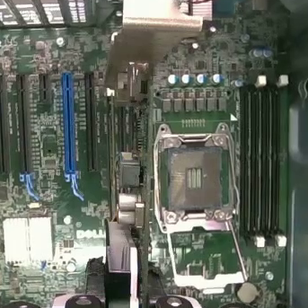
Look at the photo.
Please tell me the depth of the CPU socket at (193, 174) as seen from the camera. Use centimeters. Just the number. 34.1
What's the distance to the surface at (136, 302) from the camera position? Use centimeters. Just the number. 12.6
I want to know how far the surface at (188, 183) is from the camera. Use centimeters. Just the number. 34.1
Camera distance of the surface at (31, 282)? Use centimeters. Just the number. 32.3
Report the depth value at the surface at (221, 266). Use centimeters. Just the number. 35.2
